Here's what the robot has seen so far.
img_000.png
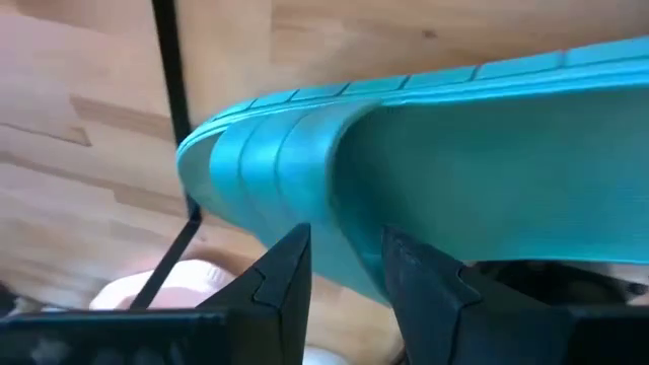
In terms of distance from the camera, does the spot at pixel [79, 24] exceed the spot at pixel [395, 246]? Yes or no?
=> Yes.
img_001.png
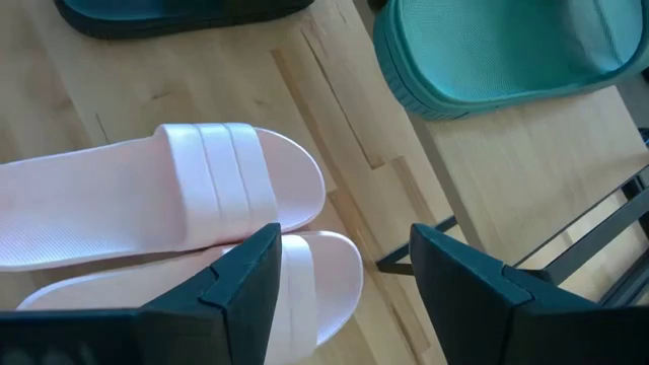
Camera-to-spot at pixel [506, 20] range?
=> The camera depth at the spot at pixel [506, 20] is 20.4 cm.
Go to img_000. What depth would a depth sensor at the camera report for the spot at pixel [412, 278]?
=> The depth of the spot at pixel [412, 278] is 7.9 cm.
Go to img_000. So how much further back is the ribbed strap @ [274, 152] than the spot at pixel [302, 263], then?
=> With the spot at pixel [302, 263] set to zero depth, the ribbed strap @ [274, 152] sits at 4.7 cm.
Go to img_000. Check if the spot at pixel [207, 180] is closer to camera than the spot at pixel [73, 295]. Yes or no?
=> Yes.
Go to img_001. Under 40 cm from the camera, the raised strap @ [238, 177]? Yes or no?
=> Yes.
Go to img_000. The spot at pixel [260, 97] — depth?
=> The distance between the lens and the spot at pixel [260, 97] is 17.5 cm.
